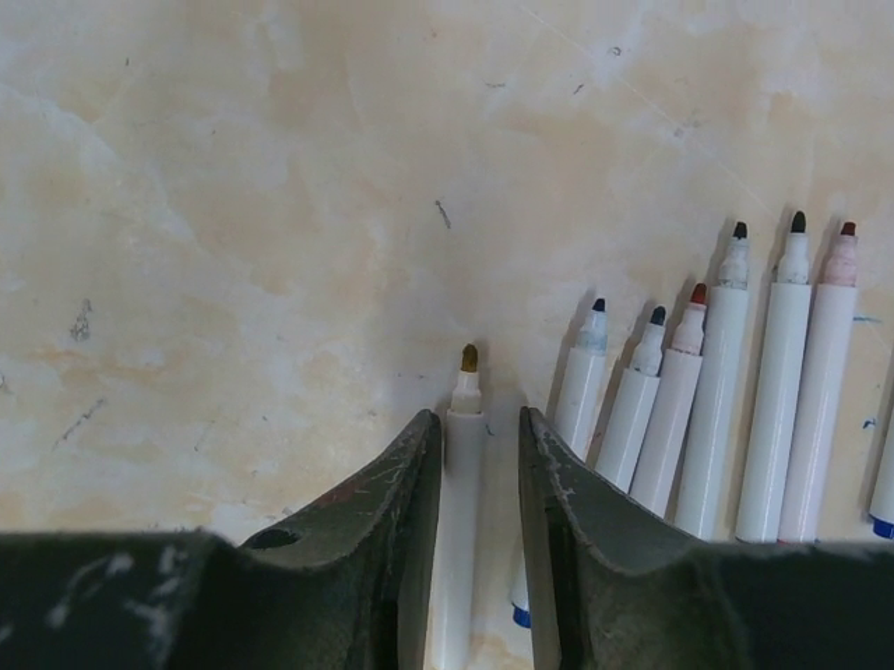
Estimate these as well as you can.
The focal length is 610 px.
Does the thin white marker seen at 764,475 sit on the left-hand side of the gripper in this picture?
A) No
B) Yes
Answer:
A
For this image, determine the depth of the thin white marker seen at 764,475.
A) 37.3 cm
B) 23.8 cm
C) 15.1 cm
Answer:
C
